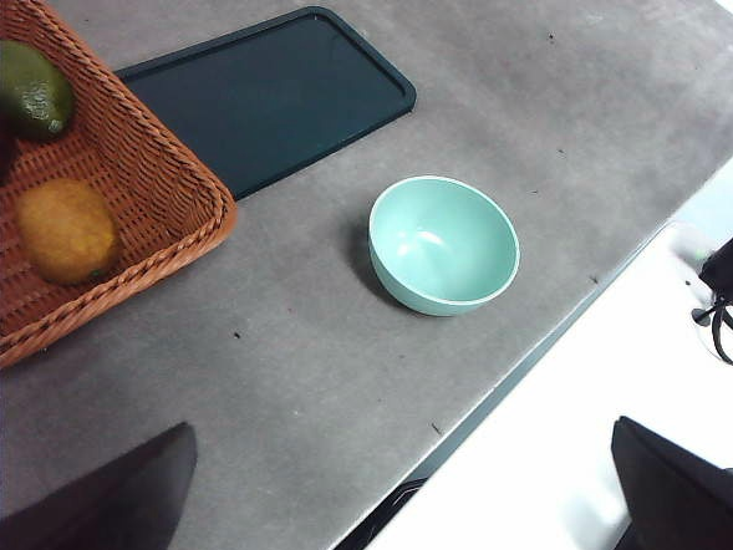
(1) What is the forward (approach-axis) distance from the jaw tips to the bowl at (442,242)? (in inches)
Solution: About 14 in
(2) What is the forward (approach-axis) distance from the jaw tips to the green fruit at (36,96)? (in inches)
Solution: About 12 in
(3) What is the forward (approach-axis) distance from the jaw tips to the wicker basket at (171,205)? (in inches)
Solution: About 12 in
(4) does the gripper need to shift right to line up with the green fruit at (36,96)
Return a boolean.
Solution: False
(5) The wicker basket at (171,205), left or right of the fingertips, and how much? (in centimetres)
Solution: 17 cm left
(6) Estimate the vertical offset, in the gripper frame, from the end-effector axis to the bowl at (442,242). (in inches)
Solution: 2 in down
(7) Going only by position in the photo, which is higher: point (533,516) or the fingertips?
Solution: The fingertips
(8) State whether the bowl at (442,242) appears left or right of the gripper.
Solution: Right
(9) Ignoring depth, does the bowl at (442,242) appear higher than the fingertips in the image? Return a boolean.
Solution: True
